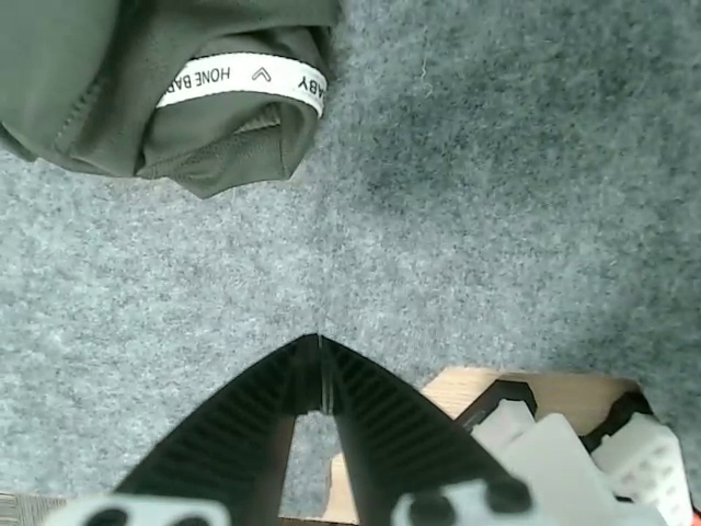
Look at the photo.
(1) Judging by depth only, is the point at [377, 25] nearer to the viewer than the point at [245, 448]? True or false?
Solution: false
(2) Less than 83 mm from the camera: is that where the point at [584, 202] is? True or false?
Solution: false
(3) Please tell me the depth of the dark green shirt @ [165, 77] as seen from the camera. Tell me briefly.
Solution: Roughly 141 mm.
(4) Give an estimate of the distance between the dark green shirt @ [165, 77] and the point at [584, 202]. Tell me briefly.
Solution: About 139 mm apart.
